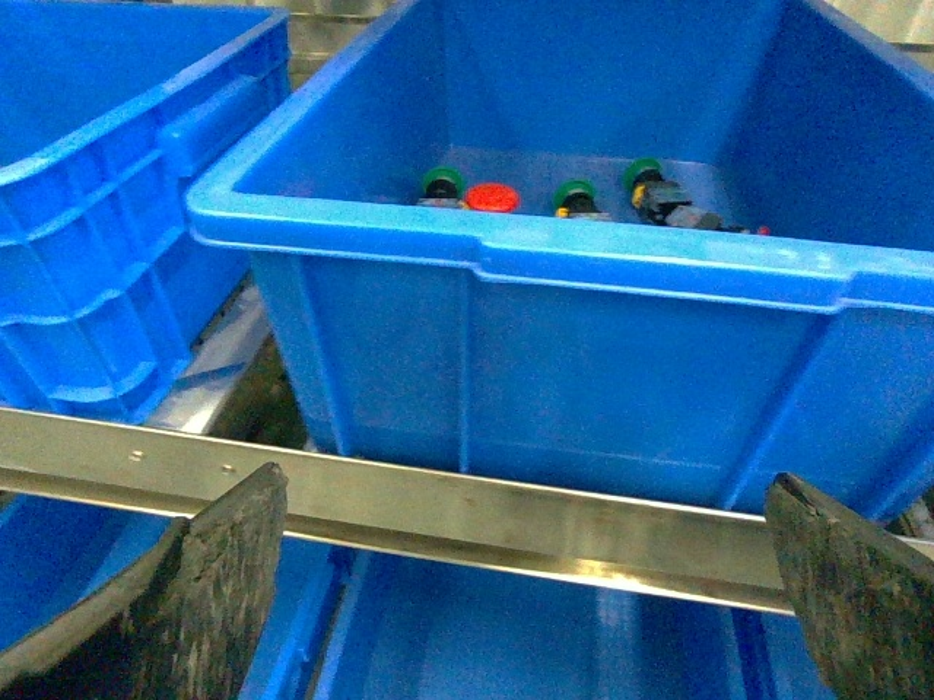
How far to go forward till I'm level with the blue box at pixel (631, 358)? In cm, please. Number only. 12.1
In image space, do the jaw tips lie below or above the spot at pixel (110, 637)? above
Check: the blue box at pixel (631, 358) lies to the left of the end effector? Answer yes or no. no
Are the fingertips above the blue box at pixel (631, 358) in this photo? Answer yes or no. no
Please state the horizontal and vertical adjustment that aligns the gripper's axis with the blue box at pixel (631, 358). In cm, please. right by 5.6 / down by 4.5
